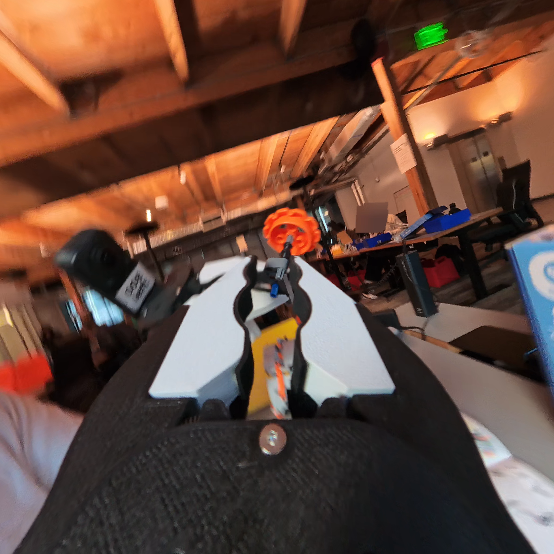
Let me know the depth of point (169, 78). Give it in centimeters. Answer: 257.7 cm
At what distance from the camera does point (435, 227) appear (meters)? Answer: 2.056 m
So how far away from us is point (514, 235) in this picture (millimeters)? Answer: 2323 mm
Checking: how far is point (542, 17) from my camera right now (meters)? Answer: 3.422 m
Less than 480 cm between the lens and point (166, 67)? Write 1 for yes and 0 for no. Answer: 1
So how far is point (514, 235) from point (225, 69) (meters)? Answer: 3.582 m
